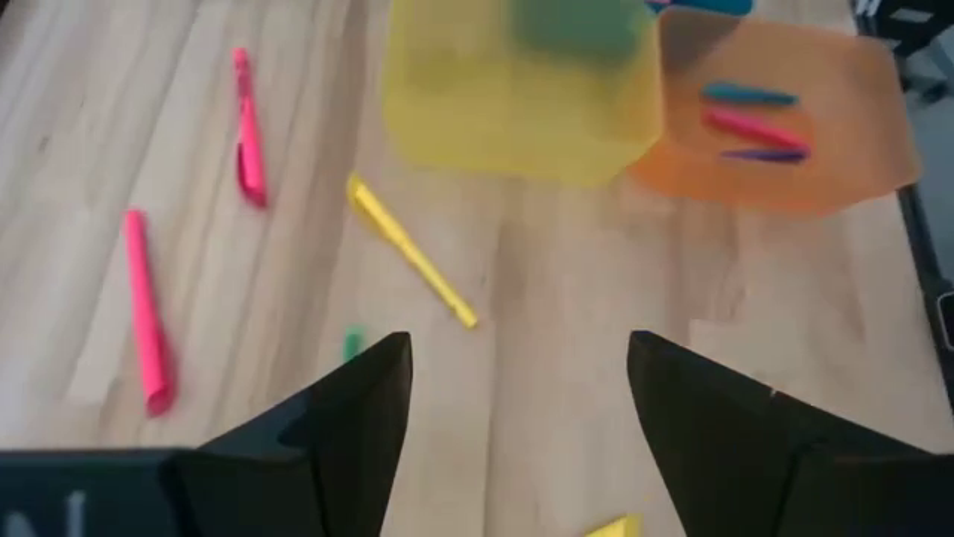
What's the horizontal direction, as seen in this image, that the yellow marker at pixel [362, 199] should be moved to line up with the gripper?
right

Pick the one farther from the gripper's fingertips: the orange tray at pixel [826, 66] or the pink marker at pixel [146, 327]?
orange tray

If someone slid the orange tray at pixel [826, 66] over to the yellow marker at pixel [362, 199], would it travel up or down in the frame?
down

